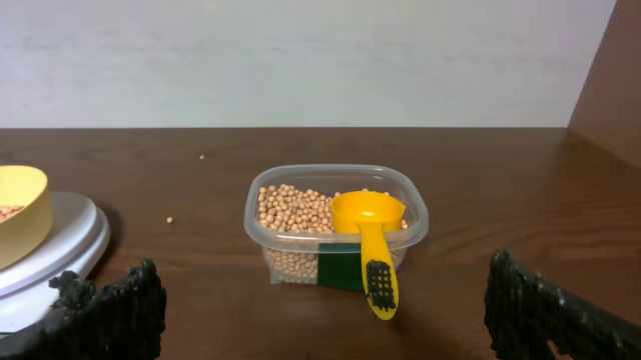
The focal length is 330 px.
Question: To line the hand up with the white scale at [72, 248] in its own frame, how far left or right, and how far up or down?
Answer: Left 8.8in; down 4.3in.

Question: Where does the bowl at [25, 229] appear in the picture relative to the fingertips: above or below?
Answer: Above.

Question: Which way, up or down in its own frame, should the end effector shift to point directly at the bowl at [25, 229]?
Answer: Down.

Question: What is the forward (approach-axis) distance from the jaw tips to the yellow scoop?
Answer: 8.0in.

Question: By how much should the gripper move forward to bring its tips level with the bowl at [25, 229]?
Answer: 5.8in.

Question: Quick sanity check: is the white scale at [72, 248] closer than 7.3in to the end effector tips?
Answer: No.

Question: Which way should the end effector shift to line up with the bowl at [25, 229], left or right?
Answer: Left.

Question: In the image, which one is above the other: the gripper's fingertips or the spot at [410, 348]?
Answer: The gripper's fingertips.

